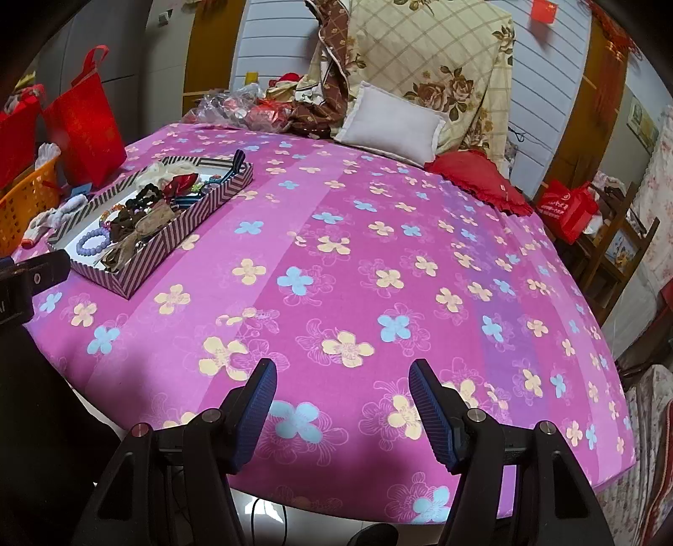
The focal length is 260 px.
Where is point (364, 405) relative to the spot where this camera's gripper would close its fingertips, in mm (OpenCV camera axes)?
(20, 52, 70)

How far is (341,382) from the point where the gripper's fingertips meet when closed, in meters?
0.088

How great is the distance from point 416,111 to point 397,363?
1148mm

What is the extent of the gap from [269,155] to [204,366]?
1.861 ft

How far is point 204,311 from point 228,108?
3.425ft

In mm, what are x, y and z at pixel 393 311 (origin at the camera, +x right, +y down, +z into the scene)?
(60, 15, 280)

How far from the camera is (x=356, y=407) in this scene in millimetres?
197

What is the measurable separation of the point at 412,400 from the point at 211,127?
1.047m

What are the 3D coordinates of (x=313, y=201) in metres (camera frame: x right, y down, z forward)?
(-0.043, -0.164, 0.419)

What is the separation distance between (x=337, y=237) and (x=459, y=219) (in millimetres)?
331

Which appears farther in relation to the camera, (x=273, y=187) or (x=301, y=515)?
(x=273, y=187)

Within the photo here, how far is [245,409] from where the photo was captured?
0.078 metres

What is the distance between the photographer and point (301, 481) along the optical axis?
0.483 ft

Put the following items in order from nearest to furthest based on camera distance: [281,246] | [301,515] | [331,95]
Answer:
1. [301,515]
2. [281,246]
3. [331,95]

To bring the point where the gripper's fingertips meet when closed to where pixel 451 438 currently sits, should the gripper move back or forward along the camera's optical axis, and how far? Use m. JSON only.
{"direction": "back", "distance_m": 0.064}

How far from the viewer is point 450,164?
0.800 meters

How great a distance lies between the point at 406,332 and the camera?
10.35 inches

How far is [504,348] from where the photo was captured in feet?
0.902

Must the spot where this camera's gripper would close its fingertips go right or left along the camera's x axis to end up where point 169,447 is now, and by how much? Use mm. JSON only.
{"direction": "left", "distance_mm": 54}

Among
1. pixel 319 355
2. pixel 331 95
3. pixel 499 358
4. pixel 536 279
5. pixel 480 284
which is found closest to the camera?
pixel 319 355

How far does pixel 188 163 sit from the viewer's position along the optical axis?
38.4 cm

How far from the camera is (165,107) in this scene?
1037mm

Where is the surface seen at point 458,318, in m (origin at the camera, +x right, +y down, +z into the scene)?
(0.146, 0.026, 0.294)

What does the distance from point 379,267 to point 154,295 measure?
0.270 meters

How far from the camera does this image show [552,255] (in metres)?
0.587

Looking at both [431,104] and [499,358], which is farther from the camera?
[431,104]
